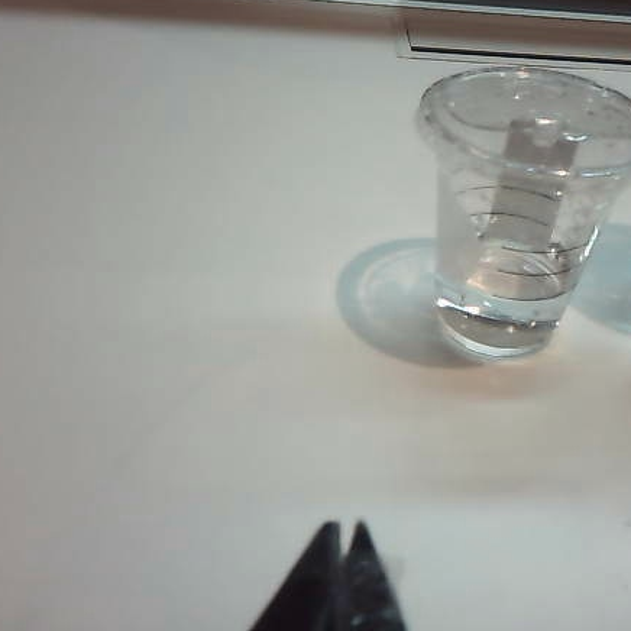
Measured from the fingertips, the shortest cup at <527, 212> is 17 cm away.
